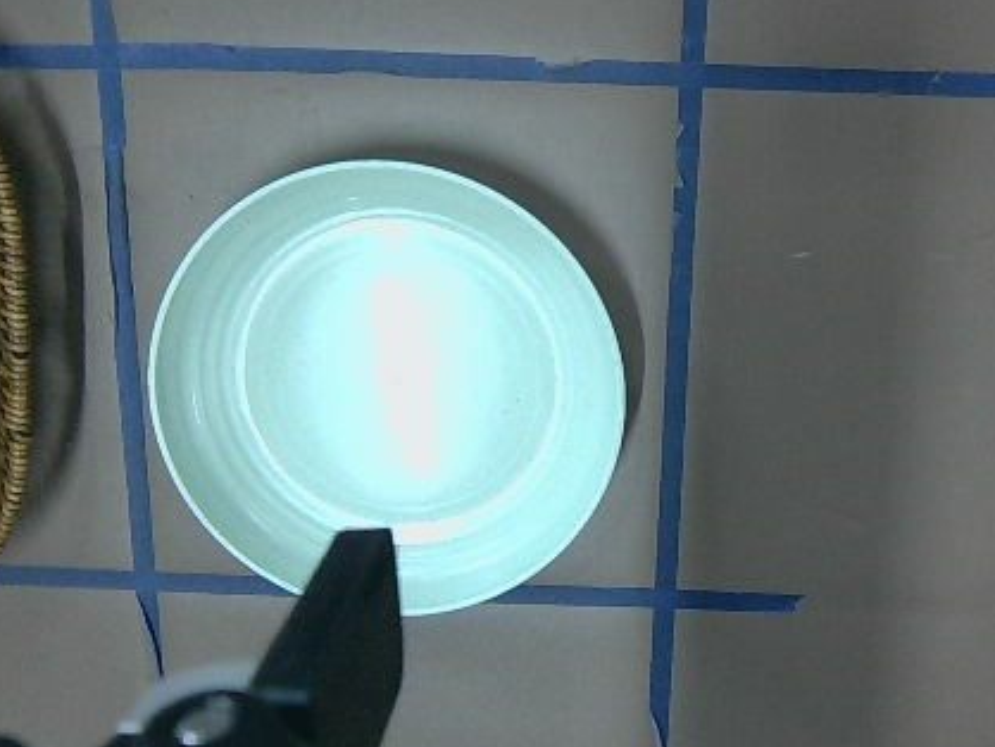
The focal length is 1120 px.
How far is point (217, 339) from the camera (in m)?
0.468
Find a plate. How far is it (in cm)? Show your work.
Position in the image: (384, 350)
Endpoints: (154, 338), (621, 429)
Size in pixels = √((621 − 154)² + (429 − 338)²) = 476 px
Real size ≈ 19.6 cm
Distance from the camera = focal length × real size / size in pixels = 1120 × 19.6 / 476 = 46.1 cm
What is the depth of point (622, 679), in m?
0.523
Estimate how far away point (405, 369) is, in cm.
47.9
